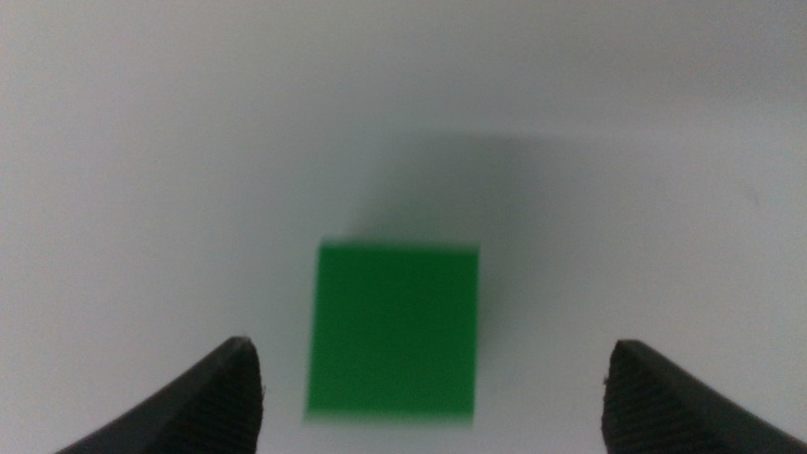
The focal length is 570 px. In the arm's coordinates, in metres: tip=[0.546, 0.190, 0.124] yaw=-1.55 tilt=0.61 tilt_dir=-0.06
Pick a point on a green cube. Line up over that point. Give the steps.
Green cube: pixel (394, 346)
Spot straight below the gripper: (413, 382)
Offset right in the picture ≈ -0.006 m
Offset up in the picture ≈ 0.010 m
Picture right, in the arm's axes = (cos(yaw), sin(yaw)) = (cos(-1.55), sin(-1.55)) = (0.021, -1.000)
Picture up, in the arm's axes = (-sin(yaw), cos(yaw)) = (1.000, 0.021)
Move = offset right × picture right + offset up × picture up = -0.006 × (0.021, -1.000) + 0.010 × (1.000, 0.021) = (0.010, 0.006) m
Goal = tip + move = (0.546, 0.190) + (0.010, 0.006) = (0.556, 0.196) m
Length of the move = √(0.010² + 0.006²) = 0.012 m
Lined up already (within 0.02 m)? 0.012 < 0.02, so yes
